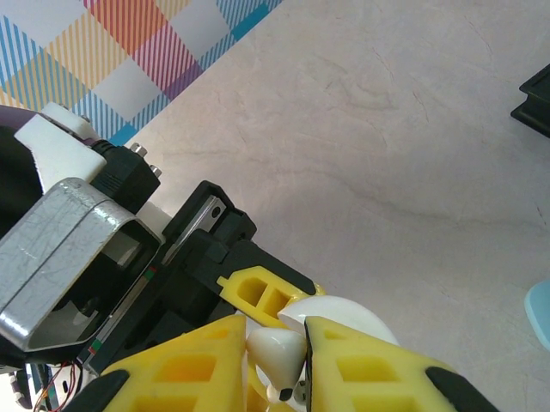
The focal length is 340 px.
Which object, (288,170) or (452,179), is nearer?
(452,179)

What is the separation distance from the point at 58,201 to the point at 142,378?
53mm

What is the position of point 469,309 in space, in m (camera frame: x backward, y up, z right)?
(-0.298, -0.091, 0.177)

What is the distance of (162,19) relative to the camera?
55.8cm

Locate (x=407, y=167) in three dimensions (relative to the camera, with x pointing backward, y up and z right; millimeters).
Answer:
(-376, 44, 153)

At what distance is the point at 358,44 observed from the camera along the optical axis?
48.4 centimetres

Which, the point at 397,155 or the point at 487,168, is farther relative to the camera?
the point at 397,155

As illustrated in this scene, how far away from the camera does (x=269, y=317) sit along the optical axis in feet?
0.432

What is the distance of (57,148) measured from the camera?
0.337ft

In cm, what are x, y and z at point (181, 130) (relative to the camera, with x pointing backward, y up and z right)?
(-54.8, 12.6, -14.5)

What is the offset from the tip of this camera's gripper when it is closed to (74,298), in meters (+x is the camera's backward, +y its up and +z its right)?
(-0.002, 0.009, -0.057)

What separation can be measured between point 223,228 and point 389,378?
4.69 inches

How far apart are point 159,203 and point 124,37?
28.4cm

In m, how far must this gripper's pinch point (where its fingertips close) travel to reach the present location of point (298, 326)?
0.020

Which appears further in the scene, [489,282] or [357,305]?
[489,282]

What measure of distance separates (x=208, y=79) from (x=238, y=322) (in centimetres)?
56.1

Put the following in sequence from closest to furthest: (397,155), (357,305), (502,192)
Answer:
(357,305) < (502,192) < (397,155)

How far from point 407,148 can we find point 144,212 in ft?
1.085

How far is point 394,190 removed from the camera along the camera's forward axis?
1.216 ft

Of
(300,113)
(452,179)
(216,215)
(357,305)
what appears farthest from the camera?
(300,113)

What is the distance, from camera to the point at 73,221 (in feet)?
0.283

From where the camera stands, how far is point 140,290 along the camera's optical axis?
14.3 cm

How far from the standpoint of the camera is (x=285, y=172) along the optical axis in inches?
17.14

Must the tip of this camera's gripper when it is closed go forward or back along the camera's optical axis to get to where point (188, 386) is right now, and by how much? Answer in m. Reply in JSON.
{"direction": "back", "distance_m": 0.034}

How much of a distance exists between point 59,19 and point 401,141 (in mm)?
502

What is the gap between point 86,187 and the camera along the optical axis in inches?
3.60

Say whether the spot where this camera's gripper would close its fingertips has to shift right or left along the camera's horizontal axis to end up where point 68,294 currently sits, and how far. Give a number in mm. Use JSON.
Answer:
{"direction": "left", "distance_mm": 57}
